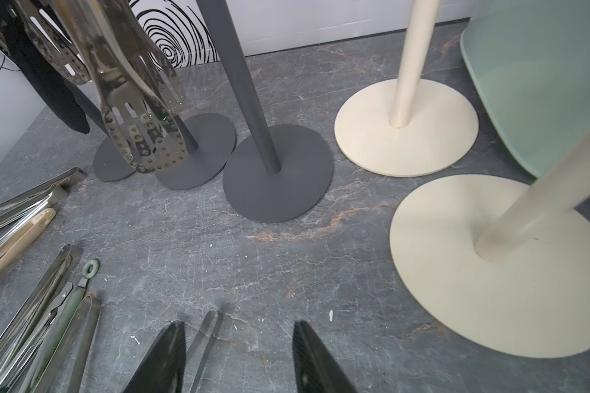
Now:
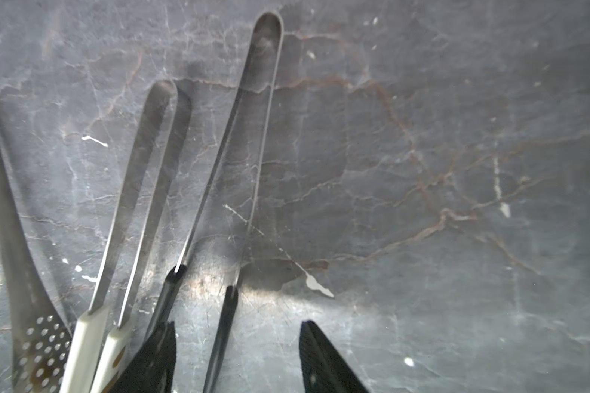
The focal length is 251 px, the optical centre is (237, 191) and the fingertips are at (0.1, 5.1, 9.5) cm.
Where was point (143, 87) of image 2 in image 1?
[165, 320]
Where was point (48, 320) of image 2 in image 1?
out of view
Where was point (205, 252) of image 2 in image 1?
out of view
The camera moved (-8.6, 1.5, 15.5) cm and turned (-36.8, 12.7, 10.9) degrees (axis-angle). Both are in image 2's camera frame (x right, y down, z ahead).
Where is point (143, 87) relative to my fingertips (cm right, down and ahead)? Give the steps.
In image 1: (165, 320)
Lens distortion: small, but non-square pixels can throw off triangulation
Depth by eye ≈ 12.6 cm
Right of the camera ≈ -4.7 cm
Down from the camera ≈ -4.8 cm
From the fingertips = (right, down, depth) - fingertips = (-4.7, -4.8, 12.6) - (0.1, 5.1, 9.5) = (-4.8, -9.9, 3.1) cm
Between the fingers? no
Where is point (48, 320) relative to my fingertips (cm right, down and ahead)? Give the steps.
In image 1: out of view, so can't triangulate
Depth by eye ≈ 14.1 cm
Right of the camera ≈ -10.6 cm
Down from the camera ≈ 6.8 cm
From the fingertips = (right, down, depth) - fingertips = (-10.6, 6.8, 14.1) - (0.1, 5.1, 9.5) = (-10.7, 1.7, 4.6) cm
Between the fingers? no
